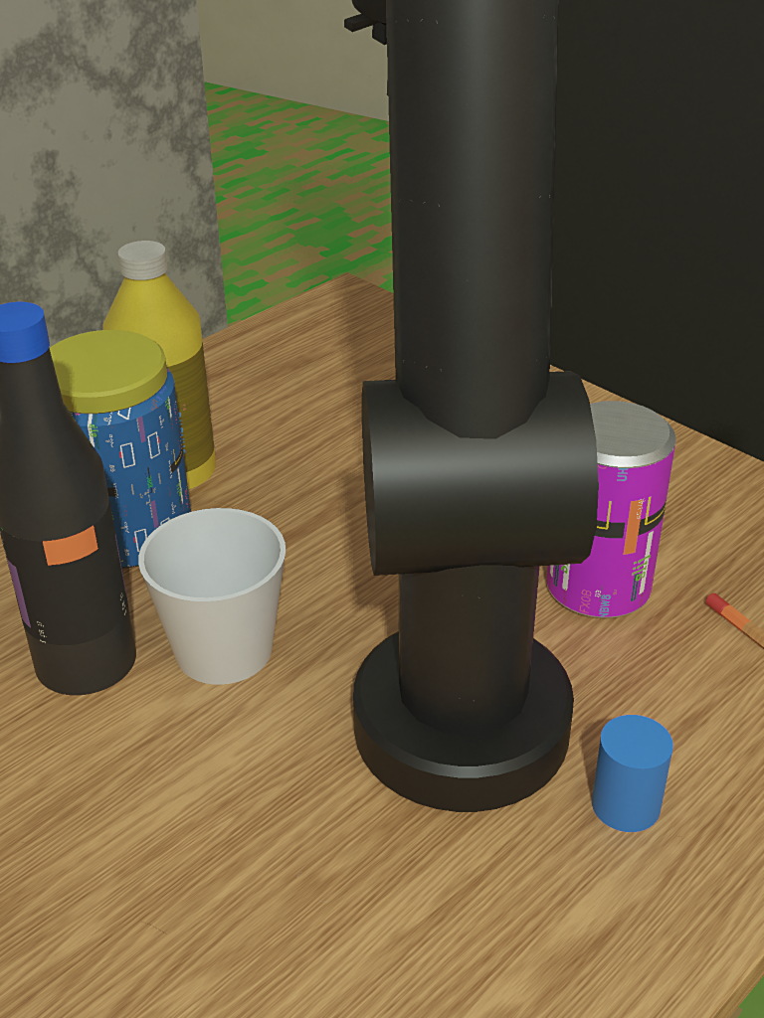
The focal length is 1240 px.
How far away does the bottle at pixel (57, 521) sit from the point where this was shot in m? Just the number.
0.643
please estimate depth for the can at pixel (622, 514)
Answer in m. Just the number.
0.712
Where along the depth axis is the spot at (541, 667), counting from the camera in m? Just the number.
0.685
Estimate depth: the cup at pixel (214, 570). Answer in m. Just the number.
0.750
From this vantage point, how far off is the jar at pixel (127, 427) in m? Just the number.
0.741
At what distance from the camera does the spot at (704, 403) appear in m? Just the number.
1.299
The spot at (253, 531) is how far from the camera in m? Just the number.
0.732
